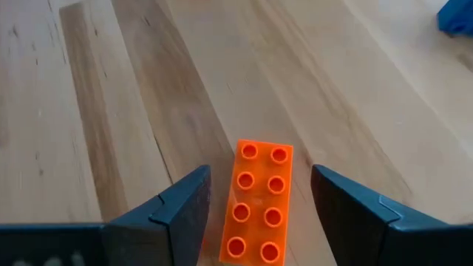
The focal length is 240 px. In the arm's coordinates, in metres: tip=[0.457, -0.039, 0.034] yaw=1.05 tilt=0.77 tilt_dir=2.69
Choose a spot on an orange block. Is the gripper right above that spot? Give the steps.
Orange block: pixel (258, 203)
Where the gripper would land: (264, 182)
Gap right in the picture ≈ -0.003 m
Gap up in the picture ≈ -0.011 m
Picture right, in the arm's axes = (cos(yaw), sin(yaw)) = (cos(1.05), sin(1.05)) = (0.498, 0.867)
Picture up, in the arm's axes = (-sin(yaw), cos(yaw)) = (-0.867, 0.498)
Move = gap right × picture right + gap up × picture up = -0.003 × (0.498, 0.867) + (-0.011) × (-0.867, 0.498) = (0.008, -0.008) m
Goal = tip + move = (0.457, -0.039) + (0.008, -0.008) = (0.465, -0.047) m
Distance to move = √(0.008² + (-0.008)²) = 0.011 m
Lined up (within 0.02 m)? 0.011 < 0.02, so yes
